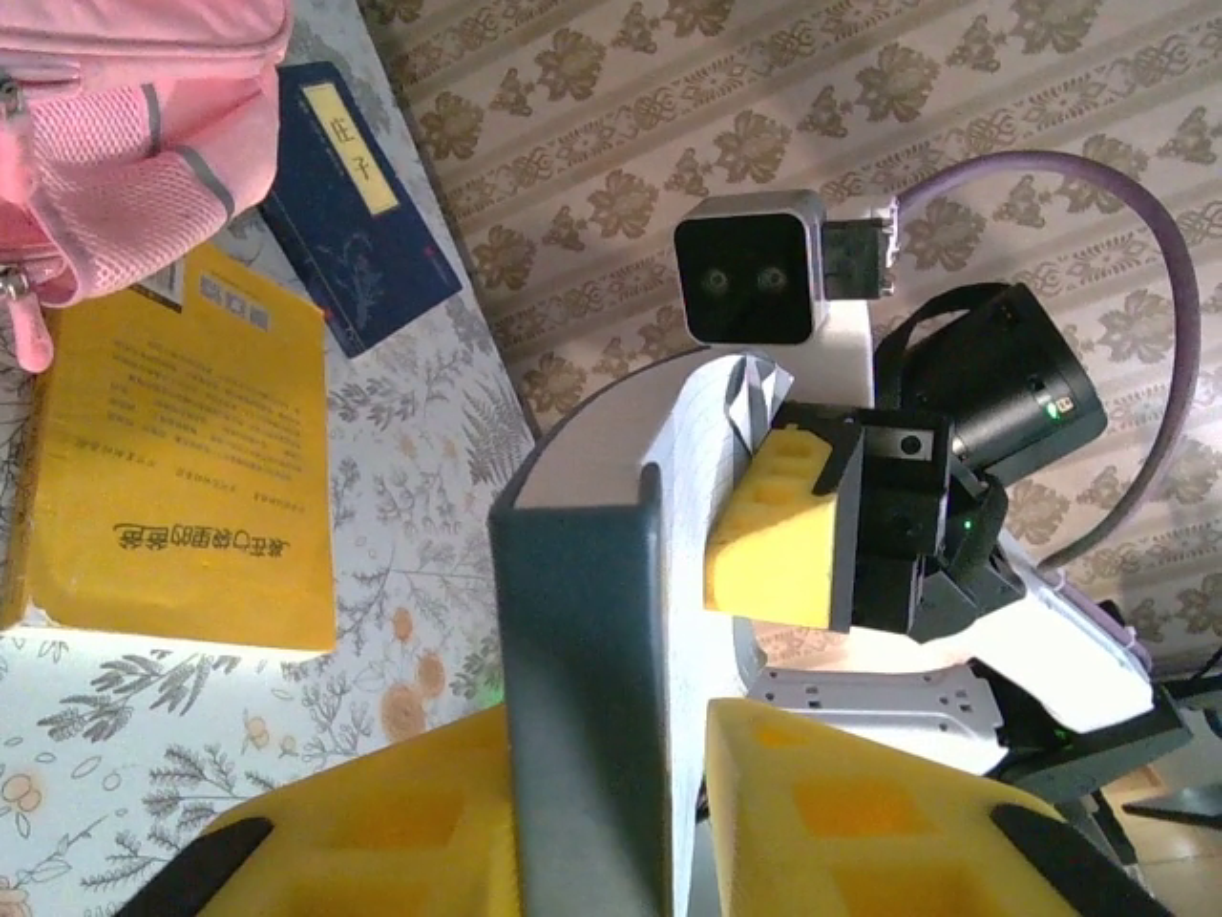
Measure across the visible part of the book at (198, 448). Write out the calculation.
Real size ≈ 14.4 cm
Edge pixels: (25, 434), (325, 459)
Size in the image = √((325 − 25)² + (459 − 434)²) = 301 px
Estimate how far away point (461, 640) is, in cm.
51.5
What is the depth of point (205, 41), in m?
0.305
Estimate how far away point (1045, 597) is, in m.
0.385
